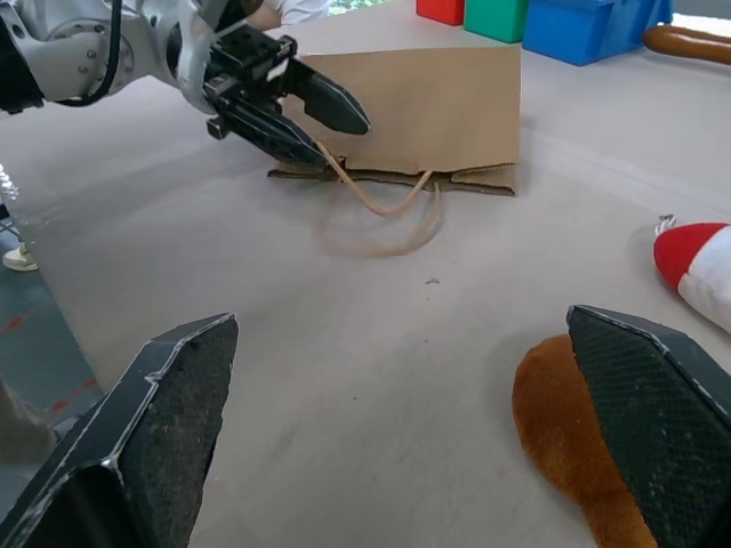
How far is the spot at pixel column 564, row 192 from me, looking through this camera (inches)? Somewhere near 12.9 in.
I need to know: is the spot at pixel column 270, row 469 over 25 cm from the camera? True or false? False
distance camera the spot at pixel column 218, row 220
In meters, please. Around 0.328 m.
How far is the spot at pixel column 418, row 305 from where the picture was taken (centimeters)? The camera is 25.6 cm from the spot at pixel column 418, row 305.
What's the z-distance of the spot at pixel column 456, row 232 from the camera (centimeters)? It's roughly 30.3 cm from the lens.
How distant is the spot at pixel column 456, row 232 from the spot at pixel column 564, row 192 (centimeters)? approx 9.6 cm
